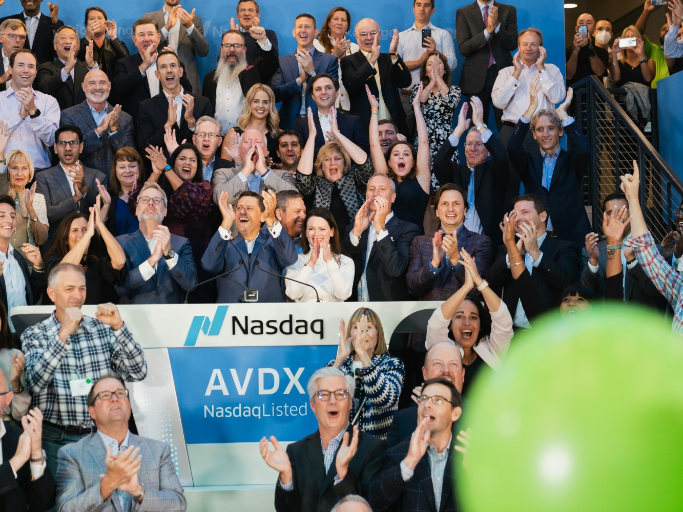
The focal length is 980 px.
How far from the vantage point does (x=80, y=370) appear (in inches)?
198

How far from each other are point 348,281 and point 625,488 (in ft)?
10.5

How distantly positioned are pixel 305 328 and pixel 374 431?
648mm

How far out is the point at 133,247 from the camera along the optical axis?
604 cm

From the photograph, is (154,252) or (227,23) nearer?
(154,252)

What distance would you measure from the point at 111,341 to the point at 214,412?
2.10 feet

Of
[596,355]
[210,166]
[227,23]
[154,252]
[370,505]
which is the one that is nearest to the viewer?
[596,355]

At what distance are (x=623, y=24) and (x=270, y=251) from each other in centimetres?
897

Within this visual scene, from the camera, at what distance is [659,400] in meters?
2.80

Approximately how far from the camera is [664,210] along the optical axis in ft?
25.9

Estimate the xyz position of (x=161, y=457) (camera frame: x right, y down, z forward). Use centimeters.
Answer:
(-88, 99, 480)

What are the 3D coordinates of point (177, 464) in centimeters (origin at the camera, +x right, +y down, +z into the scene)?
(-84, 107, 501)

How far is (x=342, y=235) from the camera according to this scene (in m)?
6.57

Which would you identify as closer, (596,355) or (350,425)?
(596,355)

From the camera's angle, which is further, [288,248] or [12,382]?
[288,248]

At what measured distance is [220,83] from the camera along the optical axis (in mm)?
7983

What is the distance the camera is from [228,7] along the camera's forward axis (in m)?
9.29

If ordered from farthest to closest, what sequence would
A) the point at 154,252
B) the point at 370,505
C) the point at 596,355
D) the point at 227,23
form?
the point at 227,23, the point at 154,252, the point at 370,505, the point at 596,355

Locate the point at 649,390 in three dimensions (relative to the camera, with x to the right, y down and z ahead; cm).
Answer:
(88, 39, 281)

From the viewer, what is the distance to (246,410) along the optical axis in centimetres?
507

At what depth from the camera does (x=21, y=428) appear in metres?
4.89

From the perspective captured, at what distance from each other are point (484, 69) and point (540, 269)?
297 centimetres

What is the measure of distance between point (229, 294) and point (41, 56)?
3729 millimetres
